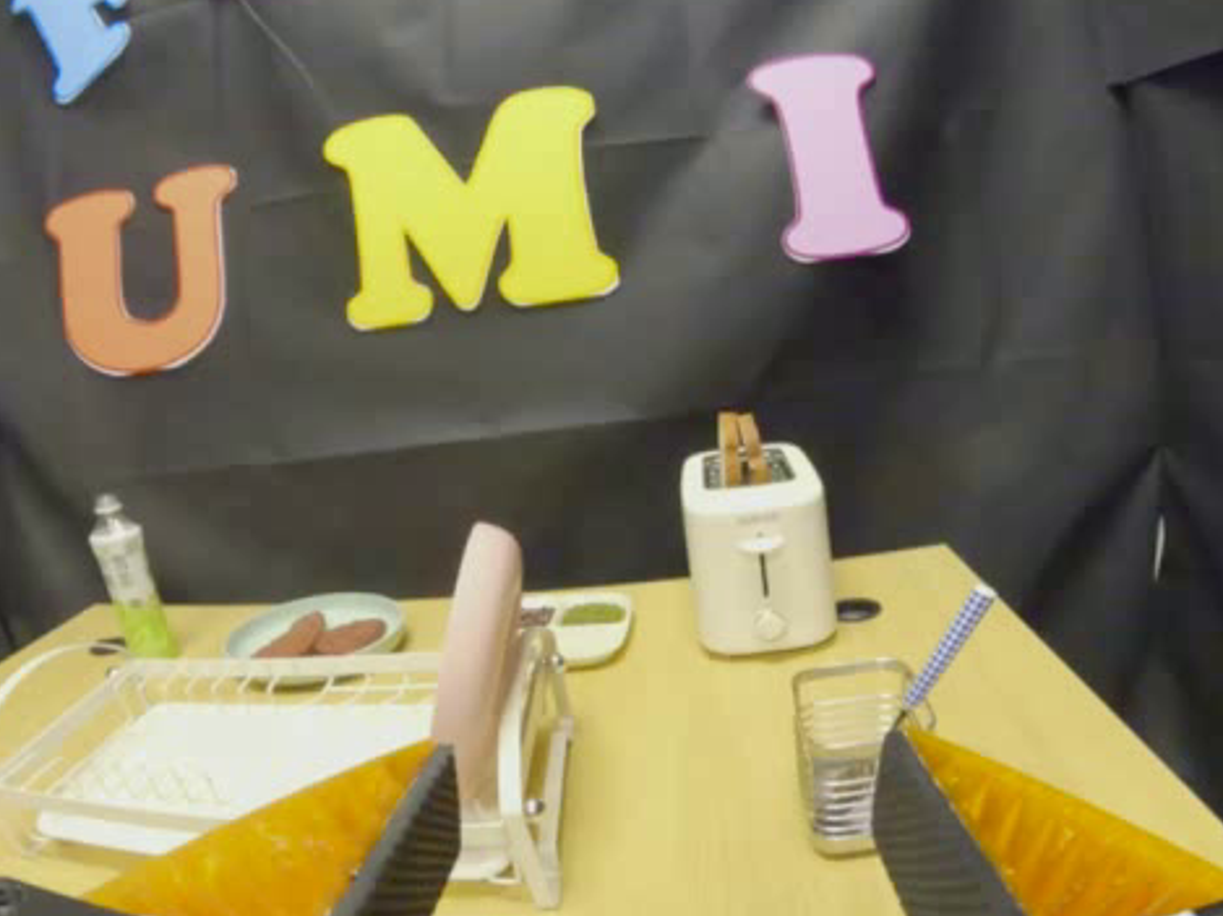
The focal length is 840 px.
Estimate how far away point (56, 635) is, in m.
0.85
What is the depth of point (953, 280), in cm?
101.9
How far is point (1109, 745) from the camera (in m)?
0.45
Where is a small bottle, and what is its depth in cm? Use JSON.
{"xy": [118, 541], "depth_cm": 73.4}
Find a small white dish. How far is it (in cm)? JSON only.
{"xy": [595, 614], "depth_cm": 82.2}
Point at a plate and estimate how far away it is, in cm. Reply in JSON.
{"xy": [340, 606], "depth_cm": 89.3}
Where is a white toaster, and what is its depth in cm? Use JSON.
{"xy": [757, 528], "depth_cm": 69.2}
